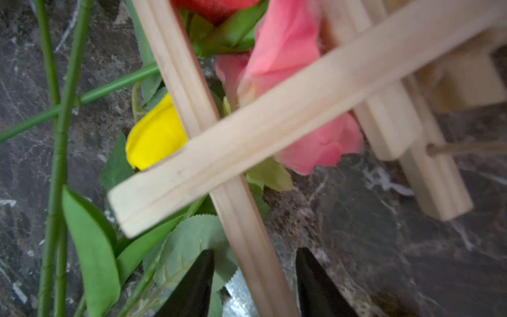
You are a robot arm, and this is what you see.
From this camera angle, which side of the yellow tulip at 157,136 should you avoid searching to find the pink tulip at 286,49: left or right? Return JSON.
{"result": "left"}
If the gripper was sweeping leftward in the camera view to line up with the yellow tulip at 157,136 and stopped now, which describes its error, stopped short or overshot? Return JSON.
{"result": "stopped short"}
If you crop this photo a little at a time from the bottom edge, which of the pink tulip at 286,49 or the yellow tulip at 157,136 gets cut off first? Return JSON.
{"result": "the yellow tulip"}
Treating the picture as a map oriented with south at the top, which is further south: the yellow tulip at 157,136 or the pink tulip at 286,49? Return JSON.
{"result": "the pink tulip"}
